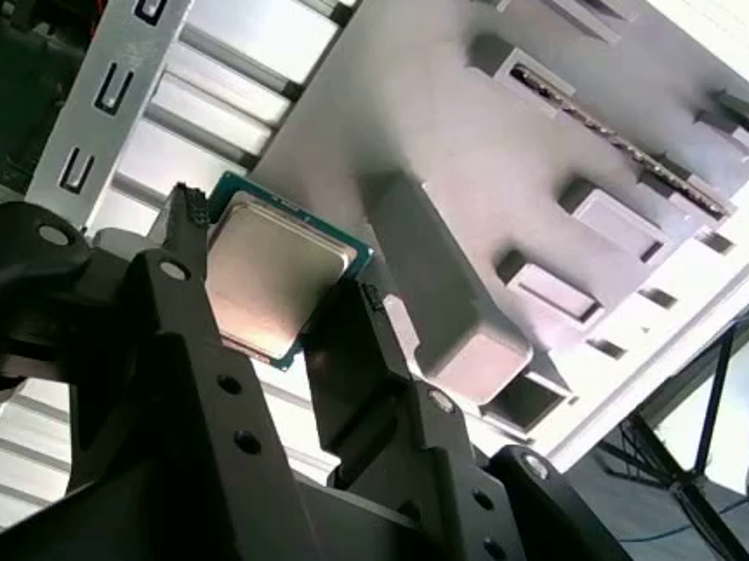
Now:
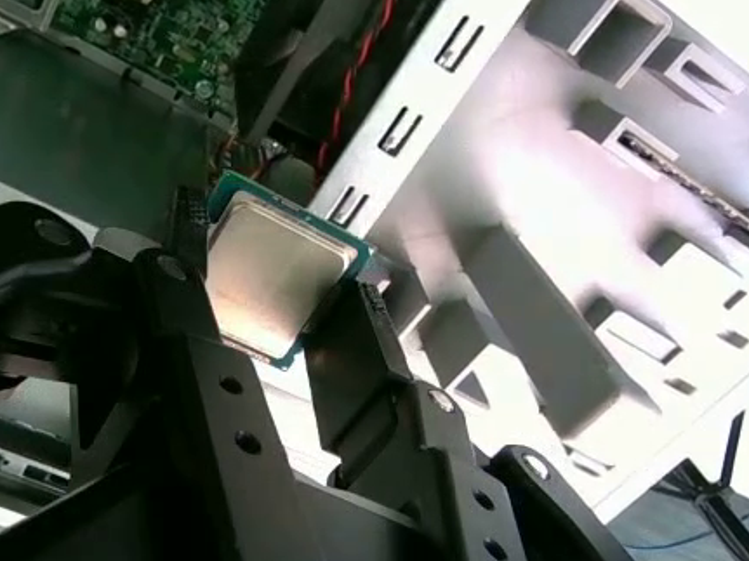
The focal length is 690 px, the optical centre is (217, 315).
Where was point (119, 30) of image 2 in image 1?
out of view
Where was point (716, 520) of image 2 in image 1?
[692, 510]
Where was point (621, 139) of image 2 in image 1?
[513, 73]
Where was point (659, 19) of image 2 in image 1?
out of view
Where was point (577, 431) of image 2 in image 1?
[440, 367]
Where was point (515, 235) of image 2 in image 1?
[418, 182]
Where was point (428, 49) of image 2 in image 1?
out of view
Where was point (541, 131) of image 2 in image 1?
[439, 69]
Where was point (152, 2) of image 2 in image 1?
out of view
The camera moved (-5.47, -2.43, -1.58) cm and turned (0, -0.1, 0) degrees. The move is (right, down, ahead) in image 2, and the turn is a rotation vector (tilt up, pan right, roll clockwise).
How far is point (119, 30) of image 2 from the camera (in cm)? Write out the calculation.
In image 1: out of view, so can't triangulate
Estimated depth ~ 28.5 cm
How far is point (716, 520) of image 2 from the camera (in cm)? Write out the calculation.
In image 1: (692, 510)
Lens distortion: too large to triangulate
Estimated depth ~ 116.3 cm
